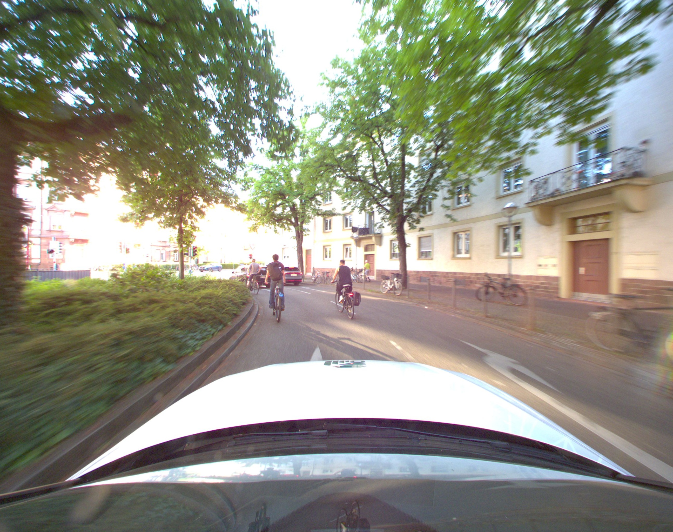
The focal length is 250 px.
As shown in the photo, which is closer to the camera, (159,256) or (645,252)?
(645,252)

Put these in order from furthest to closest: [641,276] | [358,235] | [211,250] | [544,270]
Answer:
[211,250] → [358,235] → [544,270] → [641,276]

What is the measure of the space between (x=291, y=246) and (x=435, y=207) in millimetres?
18769

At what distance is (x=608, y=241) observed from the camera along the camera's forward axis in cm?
874

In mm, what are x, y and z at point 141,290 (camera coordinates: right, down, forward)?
(-5537, 706, 6984)

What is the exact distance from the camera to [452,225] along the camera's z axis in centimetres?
1560

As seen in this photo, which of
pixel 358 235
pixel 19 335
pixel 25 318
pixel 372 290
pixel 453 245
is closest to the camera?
pixel 19 335

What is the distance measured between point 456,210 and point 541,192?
4.83m

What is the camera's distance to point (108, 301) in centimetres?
543

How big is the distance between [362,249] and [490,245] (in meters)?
12.0

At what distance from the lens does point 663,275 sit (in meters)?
7.28

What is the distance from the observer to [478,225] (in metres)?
13.9

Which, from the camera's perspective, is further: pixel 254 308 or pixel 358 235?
pixel 358 235

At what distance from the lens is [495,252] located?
42.5ft

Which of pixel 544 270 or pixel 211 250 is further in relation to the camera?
pixel 211 250

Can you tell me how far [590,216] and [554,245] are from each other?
1456mm

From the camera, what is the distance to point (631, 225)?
7981 millimetres

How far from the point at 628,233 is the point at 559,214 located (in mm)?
2344

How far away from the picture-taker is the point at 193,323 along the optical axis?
4.53 metres

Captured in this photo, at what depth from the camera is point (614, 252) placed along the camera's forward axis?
8.38 metres

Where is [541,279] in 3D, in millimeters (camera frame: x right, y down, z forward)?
(8534, 646, 10718)

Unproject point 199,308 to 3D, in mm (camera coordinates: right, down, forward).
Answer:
(-2776, 858, 4925)

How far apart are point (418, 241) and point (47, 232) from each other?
155 ft
